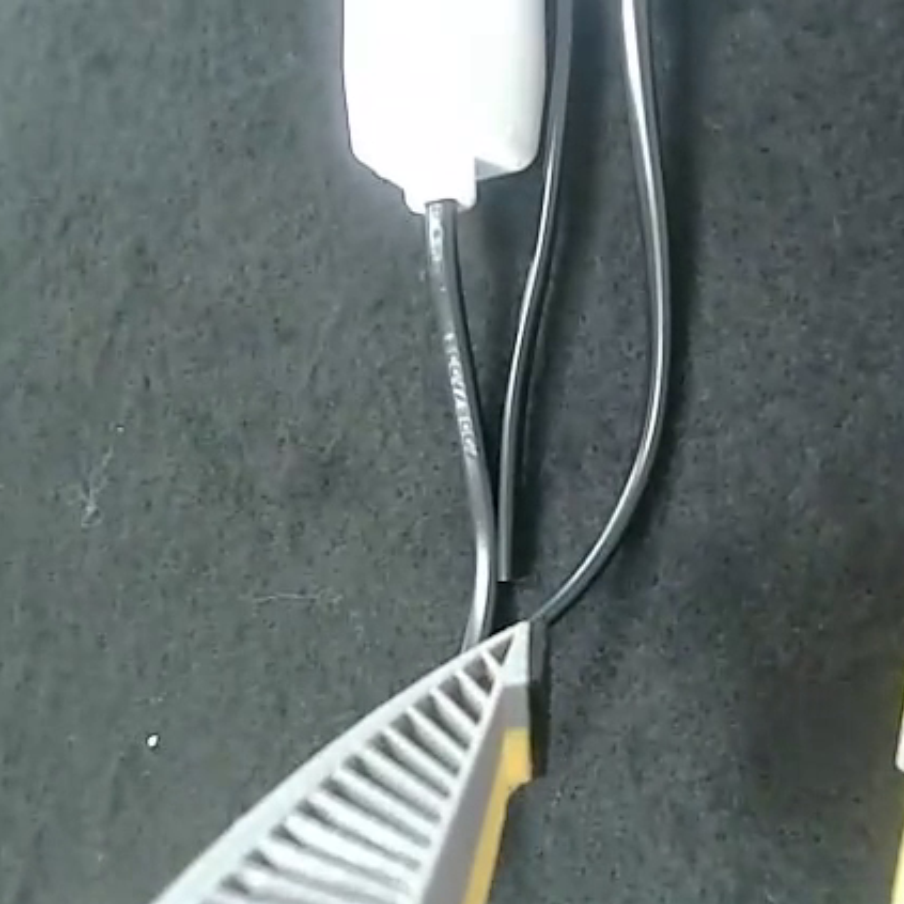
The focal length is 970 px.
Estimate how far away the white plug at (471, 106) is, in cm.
16.0
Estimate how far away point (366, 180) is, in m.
0.180
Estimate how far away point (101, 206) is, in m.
0.209
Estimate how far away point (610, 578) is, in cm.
15.2
